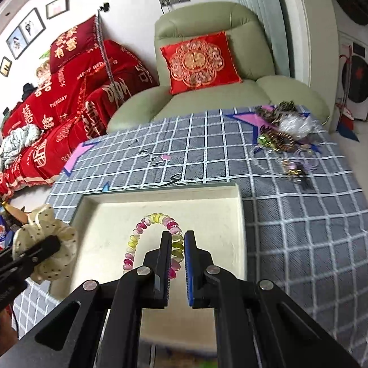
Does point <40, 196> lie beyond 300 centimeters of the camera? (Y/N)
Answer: N
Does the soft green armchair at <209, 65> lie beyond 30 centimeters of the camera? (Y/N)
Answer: Y
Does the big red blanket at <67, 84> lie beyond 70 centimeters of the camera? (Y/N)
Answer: Y
